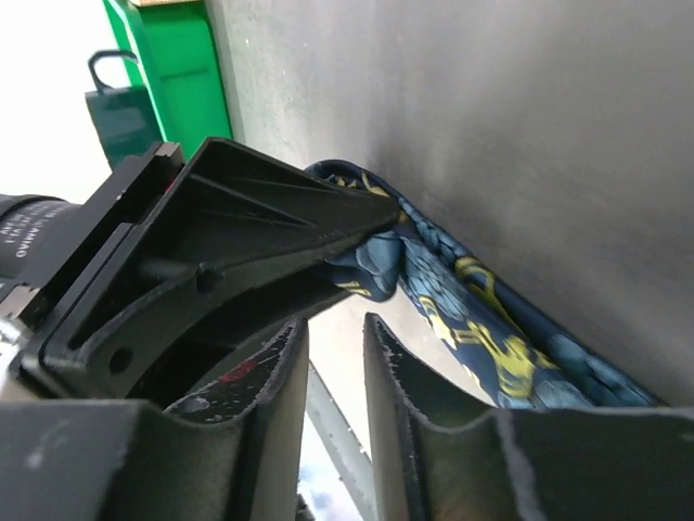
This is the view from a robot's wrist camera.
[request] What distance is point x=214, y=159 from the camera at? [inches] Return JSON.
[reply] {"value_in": 6.5}
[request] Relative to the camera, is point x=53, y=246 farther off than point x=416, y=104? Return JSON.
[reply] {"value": false}
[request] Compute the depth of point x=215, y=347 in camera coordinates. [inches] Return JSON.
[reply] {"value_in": 6.2}
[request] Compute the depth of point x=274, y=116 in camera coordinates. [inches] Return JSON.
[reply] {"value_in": 11.1}
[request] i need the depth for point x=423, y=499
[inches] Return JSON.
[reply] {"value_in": 2.4}
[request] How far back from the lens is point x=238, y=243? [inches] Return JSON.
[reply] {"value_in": 5.8}
